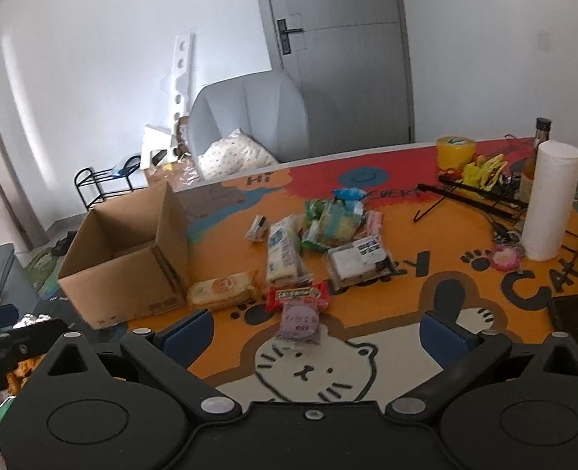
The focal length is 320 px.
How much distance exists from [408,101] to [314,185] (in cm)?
170.3

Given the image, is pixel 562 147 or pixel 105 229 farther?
pixel 105 229

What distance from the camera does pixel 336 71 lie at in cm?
185.6

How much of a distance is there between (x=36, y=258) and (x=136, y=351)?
3.08 meters

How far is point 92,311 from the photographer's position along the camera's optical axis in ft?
1.21

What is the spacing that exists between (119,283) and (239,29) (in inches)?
74.59

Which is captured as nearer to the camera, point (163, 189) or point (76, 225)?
point (163, 189)

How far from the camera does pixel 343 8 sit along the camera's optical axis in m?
1.61

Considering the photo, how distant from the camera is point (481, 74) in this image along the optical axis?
0.97 metres

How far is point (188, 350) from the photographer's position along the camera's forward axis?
0.11 metres

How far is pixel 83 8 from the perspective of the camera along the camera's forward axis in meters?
1.53

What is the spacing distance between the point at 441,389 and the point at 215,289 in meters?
0.35

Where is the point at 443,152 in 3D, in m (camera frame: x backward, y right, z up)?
(-0.540, 0.284, 0.153)

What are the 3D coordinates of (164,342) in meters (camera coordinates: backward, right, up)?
(-0.095, -0.040, -0.034)

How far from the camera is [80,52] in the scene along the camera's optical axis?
1.72 metres

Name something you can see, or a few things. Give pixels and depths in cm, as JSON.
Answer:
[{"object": "yellow cracker pack", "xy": [223, 291], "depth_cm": 38.1}, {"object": "white paper roll", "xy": [551, 199], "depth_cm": 27.8}, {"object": "purple round packet", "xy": [301, 321], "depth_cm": 32.2}, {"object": "red wrapper", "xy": [298, 295], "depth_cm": 35.6}, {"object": "yellow tape roll", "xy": [455, 153], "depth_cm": 52.1}]

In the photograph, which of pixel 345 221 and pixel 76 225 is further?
pixel 76 225

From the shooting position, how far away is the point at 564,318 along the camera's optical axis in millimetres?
240
